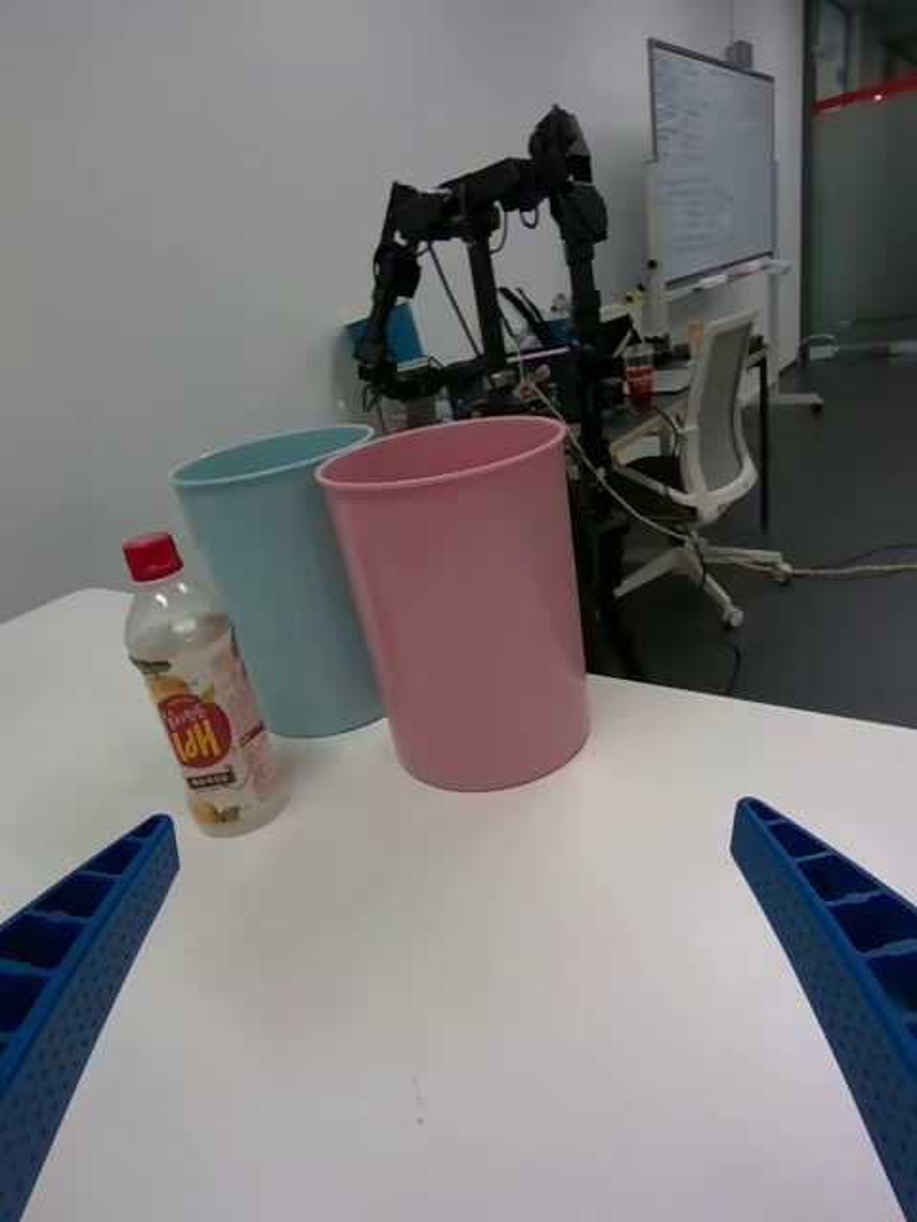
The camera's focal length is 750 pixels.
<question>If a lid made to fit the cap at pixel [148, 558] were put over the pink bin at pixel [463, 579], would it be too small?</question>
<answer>Yes</answer>
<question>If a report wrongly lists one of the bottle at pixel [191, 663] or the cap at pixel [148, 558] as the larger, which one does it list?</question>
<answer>The cap</answer>
